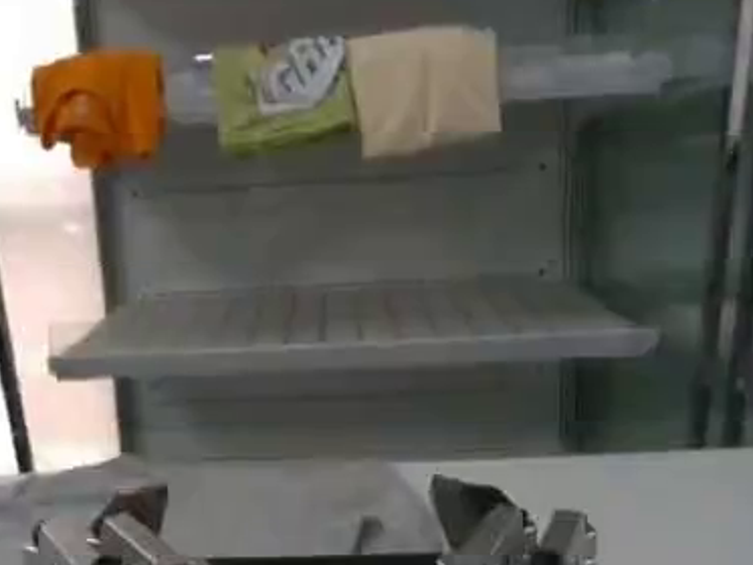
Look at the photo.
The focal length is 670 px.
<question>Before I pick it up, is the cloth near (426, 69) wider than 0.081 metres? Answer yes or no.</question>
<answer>yes</answer>
